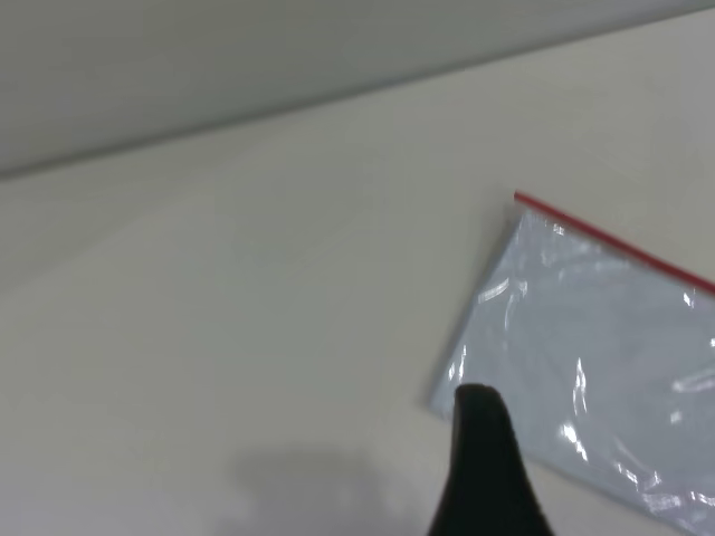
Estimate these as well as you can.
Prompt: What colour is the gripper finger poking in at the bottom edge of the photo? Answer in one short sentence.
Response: The gripper finger is black.

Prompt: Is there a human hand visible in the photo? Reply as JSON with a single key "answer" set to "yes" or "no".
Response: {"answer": "no"}

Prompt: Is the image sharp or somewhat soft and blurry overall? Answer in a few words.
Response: Somewhat soft and blurry

Prompt: Compare the depth of pixel (132, 373) and pixel (514, 92). Which is farther?
Response: Pixel (514, 92)

